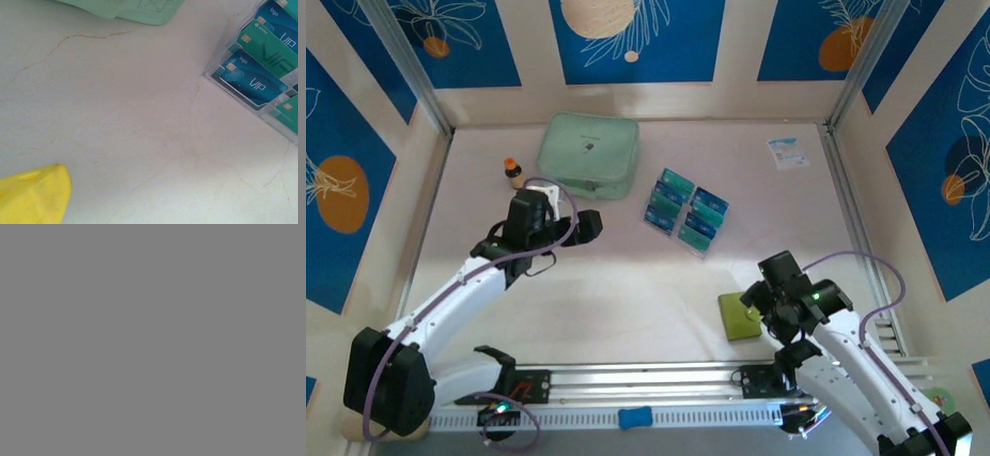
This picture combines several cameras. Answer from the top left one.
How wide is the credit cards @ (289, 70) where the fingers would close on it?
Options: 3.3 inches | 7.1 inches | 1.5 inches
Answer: 1.5 inches
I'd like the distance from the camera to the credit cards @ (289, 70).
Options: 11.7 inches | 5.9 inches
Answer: 11.7 inches
